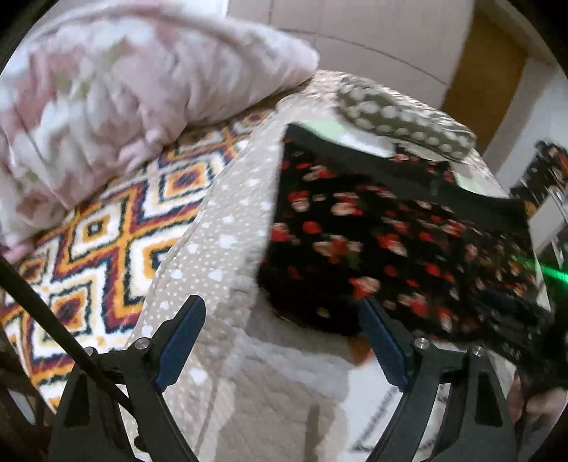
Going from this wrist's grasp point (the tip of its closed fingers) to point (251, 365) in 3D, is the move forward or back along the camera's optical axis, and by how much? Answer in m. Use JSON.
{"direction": "forward", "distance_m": 0.023}

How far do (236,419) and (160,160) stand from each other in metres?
0.355

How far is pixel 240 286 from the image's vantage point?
19.4 centimetres

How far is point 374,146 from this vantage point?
40.8 cm

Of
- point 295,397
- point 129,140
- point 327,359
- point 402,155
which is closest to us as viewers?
point 295,397

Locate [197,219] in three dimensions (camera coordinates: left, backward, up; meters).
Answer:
(0.095, -0.231, 0.022)

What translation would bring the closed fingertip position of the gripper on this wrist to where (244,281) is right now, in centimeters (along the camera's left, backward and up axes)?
(3.4, -6.6, -0.5)

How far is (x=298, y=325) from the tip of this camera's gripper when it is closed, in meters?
0.064

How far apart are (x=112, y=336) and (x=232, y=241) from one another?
16.2cm

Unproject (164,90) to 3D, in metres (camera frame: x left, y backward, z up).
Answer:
(0.159, -0.213, 0.201)

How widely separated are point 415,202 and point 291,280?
195mm

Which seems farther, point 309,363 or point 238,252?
point 238,252

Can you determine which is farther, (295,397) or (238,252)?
(238,252)

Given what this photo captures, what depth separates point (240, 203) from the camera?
25.1 cm

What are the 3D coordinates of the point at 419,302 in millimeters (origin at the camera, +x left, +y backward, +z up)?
(-120, -159, -56)

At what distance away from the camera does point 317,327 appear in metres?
0.167

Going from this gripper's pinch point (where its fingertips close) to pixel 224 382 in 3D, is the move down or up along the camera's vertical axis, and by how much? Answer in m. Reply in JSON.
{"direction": "down", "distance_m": 0.078}

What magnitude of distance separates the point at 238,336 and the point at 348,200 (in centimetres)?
15.8

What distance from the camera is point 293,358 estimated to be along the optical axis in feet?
0.531

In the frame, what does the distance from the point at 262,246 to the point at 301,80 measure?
638 millimetres

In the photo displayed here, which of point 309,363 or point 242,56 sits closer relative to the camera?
point 309,363

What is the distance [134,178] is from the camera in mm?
266

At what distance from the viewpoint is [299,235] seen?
0.598ft

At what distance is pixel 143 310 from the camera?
164mm

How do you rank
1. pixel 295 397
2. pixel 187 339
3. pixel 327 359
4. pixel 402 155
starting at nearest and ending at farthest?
1. pixel 187 339
2. pixel 295 397
3. pixel 327 359
4. pixel 402 155

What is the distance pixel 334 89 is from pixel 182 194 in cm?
76.4

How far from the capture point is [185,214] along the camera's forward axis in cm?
23.8
